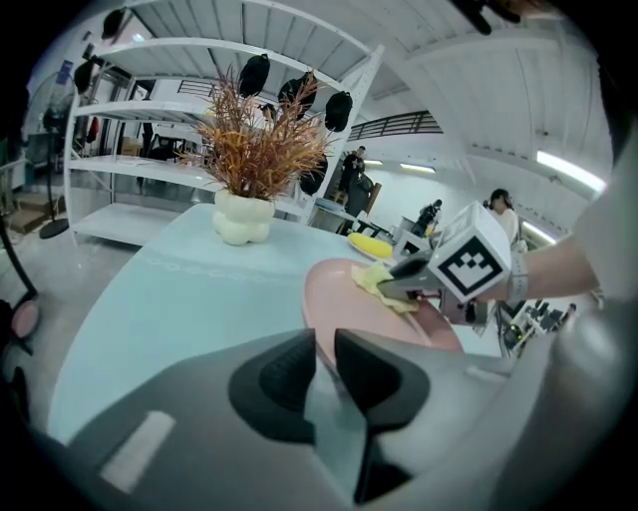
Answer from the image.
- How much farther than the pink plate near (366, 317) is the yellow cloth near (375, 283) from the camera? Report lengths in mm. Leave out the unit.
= 69
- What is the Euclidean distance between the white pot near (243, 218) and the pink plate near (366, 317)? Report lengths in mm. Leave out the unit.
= 231
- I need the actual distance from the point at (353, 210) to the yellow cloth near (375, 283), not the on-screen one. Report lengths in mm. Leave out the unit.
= 1444
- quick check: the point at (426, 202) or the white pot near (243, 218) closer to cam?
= white pot near (243, 218)
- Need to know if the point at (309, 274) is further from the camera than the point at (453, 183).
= nope
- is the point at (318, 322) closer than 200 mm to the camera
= yep
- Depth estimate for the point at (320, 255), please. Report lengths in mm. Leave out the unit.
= 336
